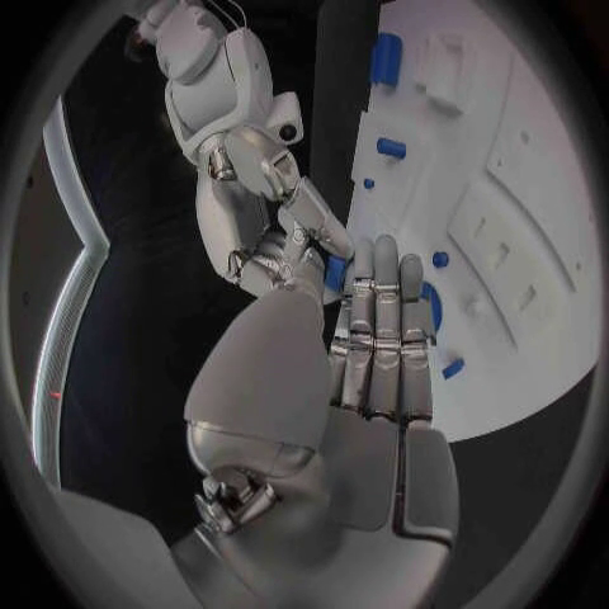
which farther point (395, 171) vs point (458, 341): Point (395, 171)
point (432, 189) vs point (174, 223) nearer camera: Point (432, 189)
distance point (174, 223) to point (395, 171): 159cm
depth reading for point (461, 264): 13cm
camera-to-point (440, 300) distance: 16cm
distance camera to point (429, 253): 17cm
distance between point (432, 189) and point (461, 264): 7cm
